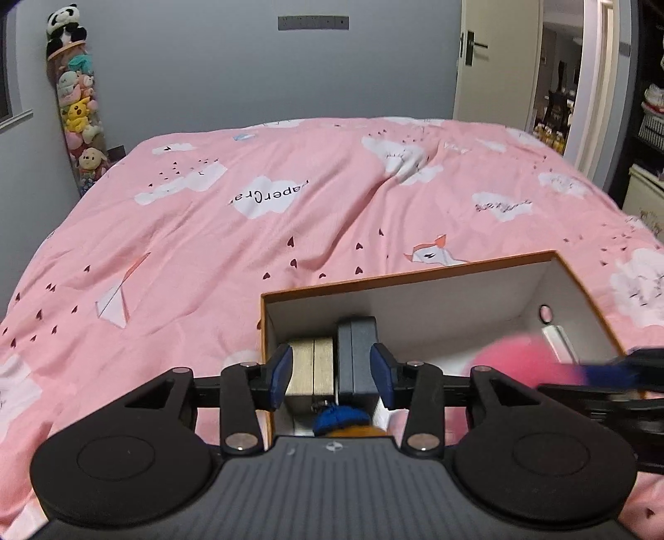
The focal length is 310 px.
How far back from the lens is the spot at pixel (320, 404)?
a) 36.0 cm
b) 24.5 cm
b)
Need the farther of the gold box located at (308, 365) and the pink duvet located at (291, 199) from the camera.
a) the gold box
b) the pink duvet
b)
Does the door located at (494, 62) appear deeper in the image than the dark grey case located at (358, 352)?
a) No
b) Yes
b)
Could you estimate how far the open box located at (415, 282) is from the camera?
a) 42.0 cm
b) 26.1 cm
b)
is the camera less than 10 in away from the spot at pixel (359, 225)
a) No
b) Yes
a)
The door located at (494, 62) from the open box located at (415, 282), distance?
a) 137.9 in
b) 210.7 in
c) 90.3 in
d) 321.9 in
c)
